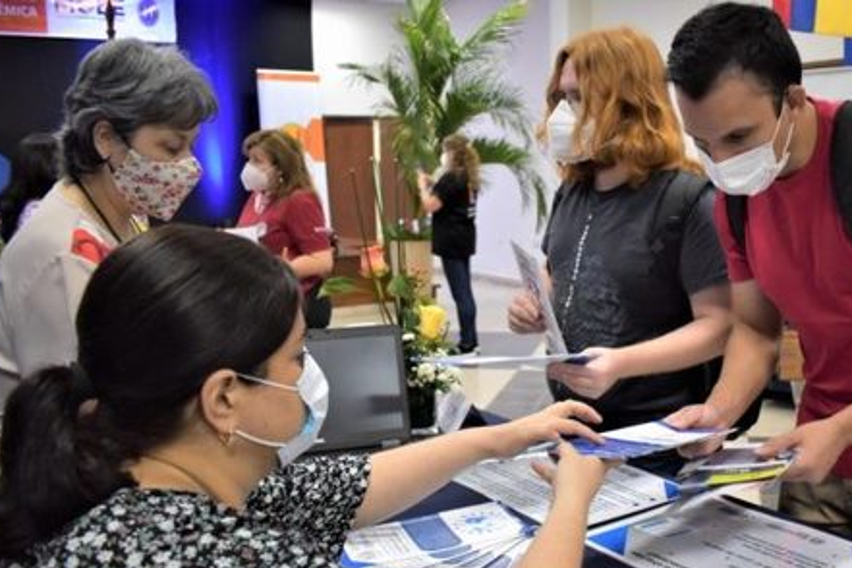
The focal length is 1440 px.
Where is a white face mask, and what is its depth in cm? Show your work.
Pixel: (313, 412)
Edge pixels: (281, 462), (315, 362)
Apparent span = sqrt((315 - 281)**2 + (462 - 362)**2) = 106 px
Actual span ~ 13.9 cm
Distance = focal length * actual span / apparent span = 1440 * 13.9 / 106 = 188.8 cm
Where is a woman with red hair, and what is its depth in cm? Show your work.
Pixel: (624, 236)
Edge pixels: (605, 31), (644, 418)
Apparent span = sqrt((644 - 605)**2 + (418 - 31)**2) = 389 px
Actual span ~ 69.0 cm
Distance = focal length * actual span / apparent span = 1440 * 69.0 / 389 = 255.4 cm
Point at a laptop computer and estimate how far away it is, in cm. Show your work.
Pixel: (362, 387)
Edge pixels: (356, 327), (368, 449)
Apparent span = sqrt((368 - 356)**2 + (449 - 327)**2) = 123 px
Actual span ~ 23.5 cm
Distance = focal length * actual span / apparent span = 1440 * 23.5 / 123 = 275.1 cm
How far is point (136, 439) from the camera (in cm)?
169.3
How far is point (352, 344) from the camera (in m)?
2.788
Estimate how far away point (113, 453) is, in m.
1.678
